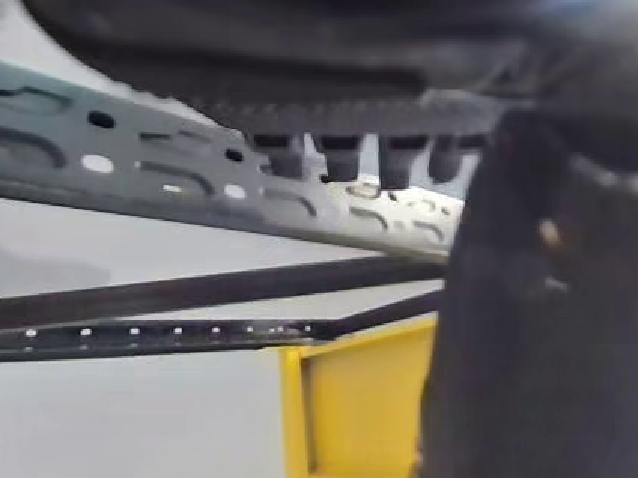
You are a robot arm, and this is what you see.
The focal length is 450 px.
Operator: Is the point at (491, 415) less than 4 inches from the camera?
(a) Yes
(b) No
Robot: (a)
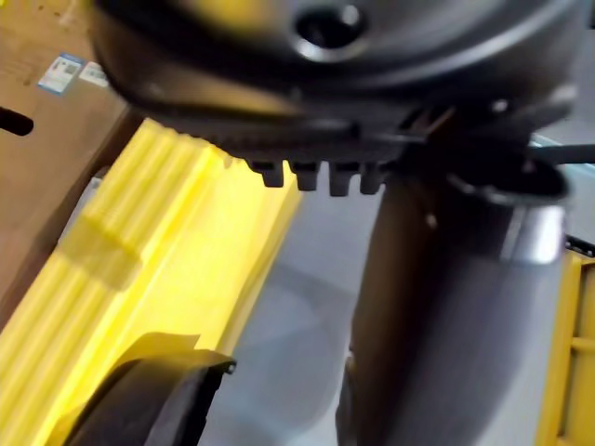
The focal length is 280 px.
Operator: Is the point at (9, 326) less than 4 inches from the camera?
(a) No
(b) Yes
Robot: (a)
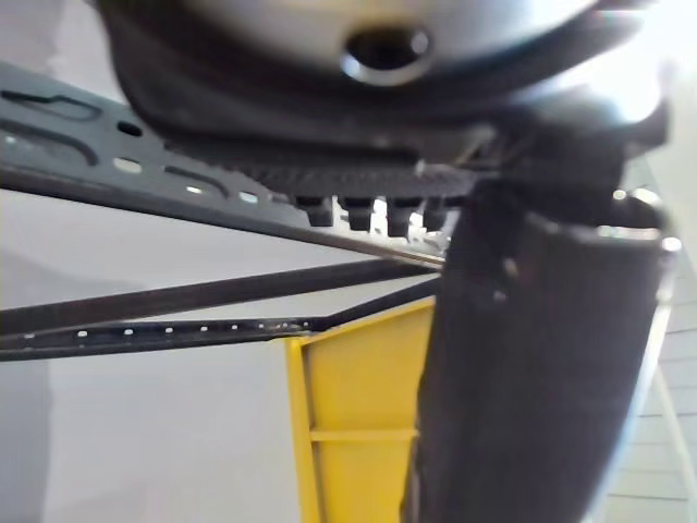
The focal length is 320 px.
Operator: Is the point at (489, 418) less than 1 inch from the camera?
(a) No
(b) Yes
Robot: (a)
